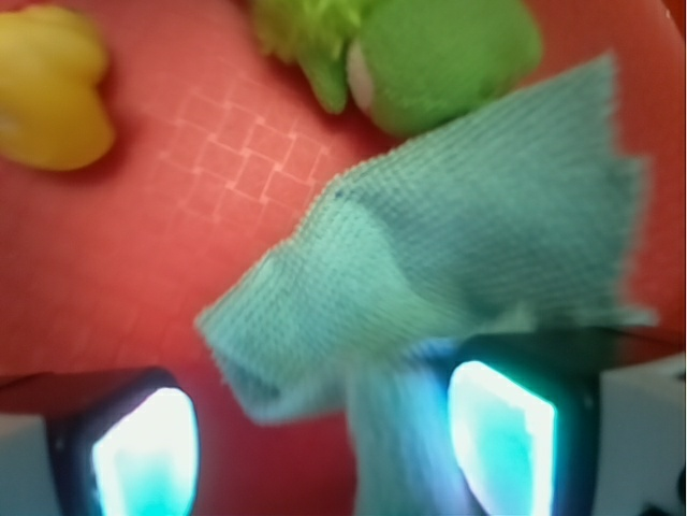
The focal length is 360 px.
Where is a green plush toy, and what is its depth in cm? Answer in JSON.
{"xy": [421, 63], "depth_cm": 5.9}
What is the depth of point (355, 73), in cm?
6.6
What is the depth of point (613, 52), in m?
0.094
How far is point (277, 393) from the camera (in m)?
0.070
